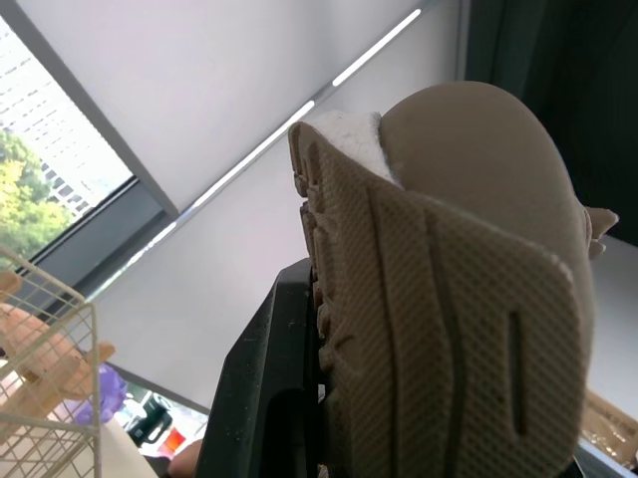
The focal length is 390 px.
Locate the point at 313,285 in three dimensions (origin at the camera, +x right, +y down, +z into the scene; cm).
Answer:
(-0.2, 0.8, 7.5)

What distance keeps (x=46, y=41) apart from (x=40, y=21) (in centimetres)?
3.2

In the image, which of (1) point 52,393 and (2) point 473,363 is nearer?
(2) point 473,363

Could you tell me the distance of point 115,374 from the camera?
570 millimetres

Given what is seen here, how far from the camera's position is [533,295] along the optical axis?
0.177 ft

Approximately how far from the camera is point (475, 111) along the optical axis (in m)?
0.067

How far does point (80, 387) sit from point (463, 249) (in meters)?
0.511

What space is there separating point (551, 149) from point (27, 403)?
0.574m

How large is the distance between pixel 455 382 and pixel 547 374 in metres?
0.013

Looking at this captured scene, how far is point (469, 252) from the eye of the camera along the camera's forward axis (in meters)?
0.055

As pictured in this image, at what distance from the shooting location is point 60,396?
45.7cm

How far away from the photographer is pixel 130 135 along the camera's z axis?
2.881ft

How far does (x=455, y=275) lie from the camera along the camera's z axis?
2.19 inches

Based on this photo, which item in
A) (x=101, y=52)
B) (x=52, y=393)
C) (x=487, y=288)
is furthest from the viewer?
(x=101, y=52)

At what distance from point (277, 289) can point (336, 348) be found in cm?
1.8

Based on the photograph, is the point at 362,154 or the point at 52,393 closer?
the point at 362,154

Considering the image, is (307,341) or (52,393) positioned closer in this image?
(307,341)

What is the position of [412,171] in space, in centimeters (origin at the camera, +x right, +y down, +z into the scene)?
(1.5, -1.2, 6.5)

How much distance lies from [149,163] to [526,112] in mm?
998

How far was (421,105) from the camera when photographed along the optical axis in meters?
0.071

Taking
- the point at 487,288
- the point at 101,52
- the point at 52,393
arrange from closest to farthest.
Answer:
1. the point at 487,288
2. the point at 52,393
3. the point at 101,52

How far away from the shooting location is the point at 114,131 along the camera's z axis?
2.837 feet

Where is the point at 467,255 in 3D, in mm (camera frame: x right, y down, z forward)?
(20, 2, 55)
